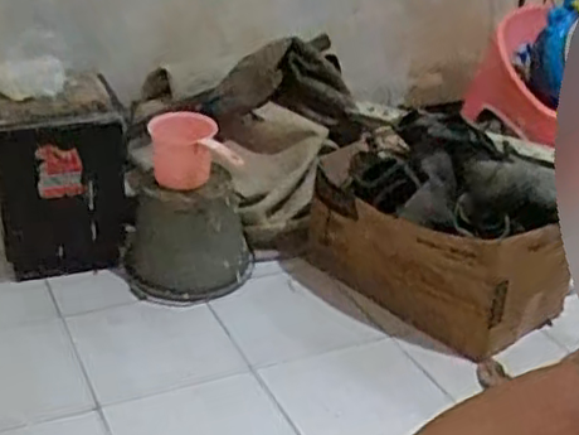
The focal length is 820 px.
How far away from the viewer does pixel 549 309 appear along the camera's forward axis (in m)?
1.646

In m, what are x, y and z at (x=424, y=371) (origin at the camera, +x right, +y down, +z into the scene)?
(0.246, 0.282, 1.521)

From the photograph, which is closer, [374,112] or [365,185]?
[365,185]

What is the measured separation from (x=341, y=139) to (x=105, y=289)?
0.668 metres

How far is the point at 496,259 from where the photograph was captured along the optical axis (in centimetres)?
153.7

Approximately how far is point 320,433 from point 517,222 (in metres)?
0.528

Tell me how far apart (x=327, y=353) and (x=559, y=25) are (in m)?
1.035

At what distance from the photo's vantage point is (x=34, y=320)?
1.486 meters

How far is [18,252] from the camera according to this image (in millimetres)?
1706

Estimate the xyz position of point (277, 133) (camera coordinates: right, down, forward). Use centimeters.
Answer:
(-2.9, -18.5, 181.6)

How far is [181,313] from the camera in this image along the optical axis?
1.579 metres

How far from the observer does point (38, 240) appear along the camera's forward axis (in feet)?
5.591

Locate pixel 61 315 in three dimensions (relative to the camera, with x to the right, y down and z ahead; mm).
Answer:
(-434, 186, 1512)

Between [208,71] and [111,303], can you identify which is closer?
[111,303]

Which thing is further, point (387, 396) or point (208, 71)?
point (208, 71)

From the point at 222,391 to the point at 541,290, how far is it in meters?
0.647

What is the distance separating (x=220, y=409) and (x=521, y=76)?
1.132 meters

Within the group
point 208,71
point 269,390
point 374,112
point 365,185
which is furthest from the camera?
point 208,71

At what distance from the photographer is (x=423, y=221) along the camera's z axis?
60.70 inches

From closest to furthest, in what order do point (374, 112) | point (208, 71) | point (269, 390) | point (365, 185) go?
point (269, 390) < point (365, 185) < point (374, 112) < point (208, 71)

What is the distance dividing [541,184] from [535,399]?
1.324 metres

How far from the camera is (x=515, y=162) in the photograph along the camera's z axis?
1596 mm

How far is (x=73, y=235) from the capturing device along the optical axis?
1.748 meters
